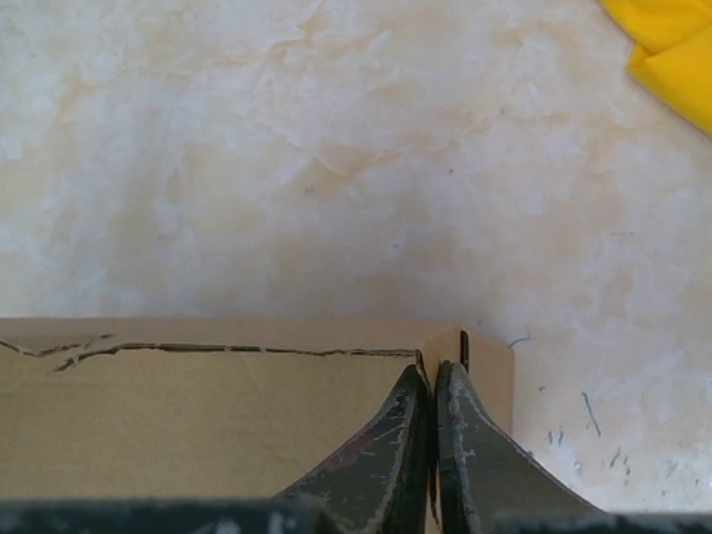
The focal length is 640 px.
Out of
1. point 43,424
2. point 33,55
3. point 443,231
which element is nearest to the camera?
point 43,424

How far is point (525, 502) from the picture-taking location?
0.073 m

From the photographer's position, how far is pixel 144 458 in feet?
0.625

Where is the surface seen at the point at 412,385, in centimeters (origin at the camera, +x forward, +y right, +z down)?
(12.6, 1.1, 2.4)

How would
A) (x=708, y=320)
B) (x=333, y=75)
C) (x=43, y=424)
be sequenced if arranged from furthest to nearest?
(x=333, y=75) > (x=708, y=320) > (x=43, y=424)

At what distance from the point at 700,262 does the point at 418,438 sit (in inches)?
11.31

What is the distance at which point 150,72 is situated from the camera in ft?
1.482

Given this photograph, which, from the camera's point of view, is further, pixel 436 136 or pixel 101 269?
pixel 101 269

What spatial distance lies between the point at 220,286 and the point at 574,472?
0.766ft

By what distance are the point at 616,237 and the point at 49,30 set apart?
1.337 ft

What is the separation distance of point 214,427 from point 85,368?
44 millimetres

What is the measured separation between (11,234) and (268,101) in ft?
0.636

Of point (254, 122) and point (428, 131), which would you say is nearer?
point (428, 131)

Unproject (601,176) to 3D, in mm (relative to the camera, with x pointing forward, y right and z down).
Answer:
(348, 138, -51)

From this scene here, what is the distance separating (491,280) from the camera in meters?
0.357

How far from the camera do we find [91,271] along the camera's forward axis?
0.437 meters

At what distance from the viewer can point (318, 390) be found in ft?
0.572

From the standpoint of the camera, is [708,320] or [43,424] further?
[708,320]

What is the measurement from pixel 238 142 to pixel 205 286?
0.305 ft

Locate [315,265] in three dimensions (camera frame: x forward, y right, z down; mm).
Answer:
(391, -22, -1)

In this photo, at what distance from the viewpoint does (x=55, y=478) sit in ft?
0.658

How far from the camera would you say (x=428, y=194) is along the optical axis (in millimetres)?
377

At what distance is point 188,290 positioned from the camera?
413 mm
